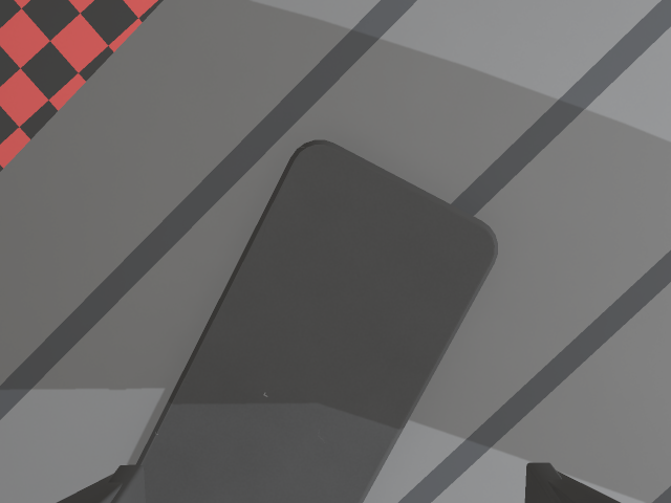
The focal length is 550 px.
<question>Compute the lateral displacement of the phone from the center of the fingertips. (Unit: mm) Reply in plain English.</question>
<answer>It comes to 5 millimetres to the left.</answer>
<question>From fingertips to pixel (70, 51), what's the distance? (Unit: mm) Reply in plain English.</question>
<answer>Around 145 millimetres to pixel (70, 51).</answer>
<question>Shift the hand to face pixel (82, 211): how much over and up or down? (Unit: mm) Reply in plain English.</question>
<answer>Move 78 millimetres to the left and 62 millimetres up.</answer>
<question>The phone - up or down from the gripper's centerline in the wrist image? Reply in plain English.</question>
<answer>Head up to aim at the phone.</answer>
